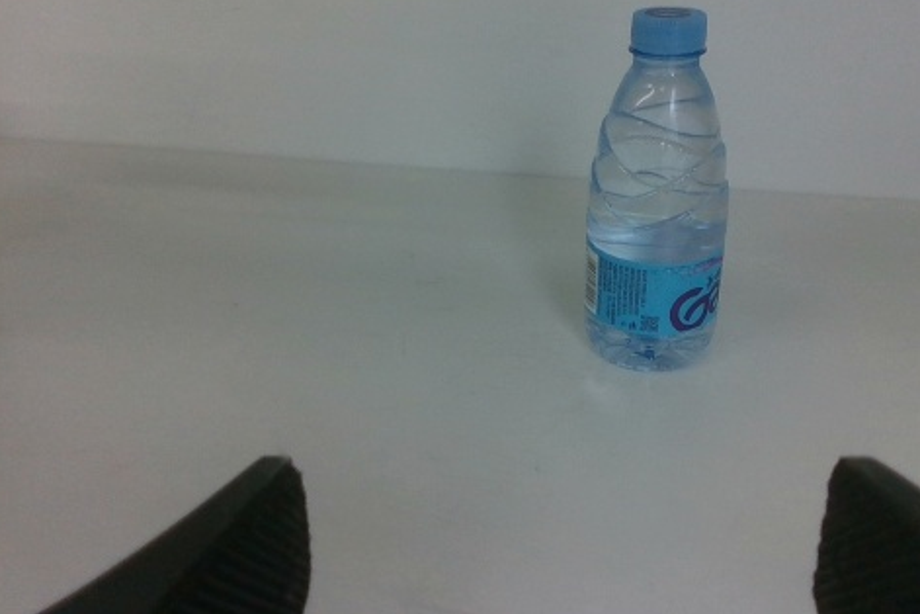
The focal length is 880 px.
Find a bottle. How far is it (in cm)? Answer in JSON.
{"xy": [659, 169], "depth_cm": 37.8}
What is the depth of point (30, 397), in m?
0.416
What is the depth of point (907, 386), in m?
0.422
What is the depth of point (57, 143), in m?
0.709
